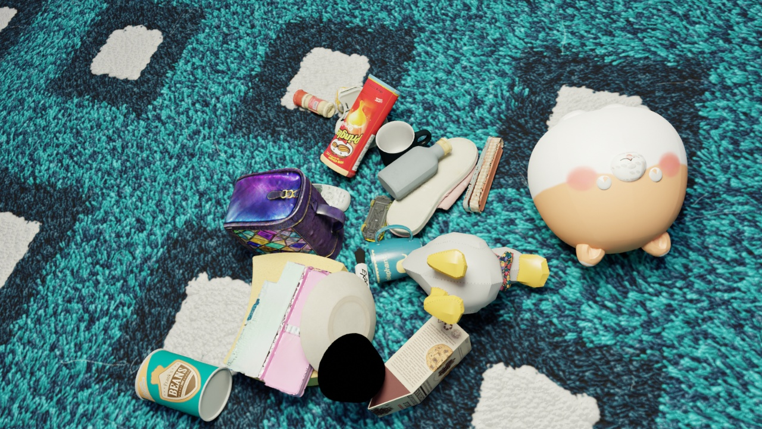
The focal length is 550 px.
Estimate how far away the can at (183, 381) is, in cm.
103.9
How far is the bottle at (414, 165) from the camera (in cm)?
113.1
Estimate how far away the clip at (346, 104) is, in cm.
126.4
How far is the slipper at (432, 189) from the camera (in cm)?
115.8
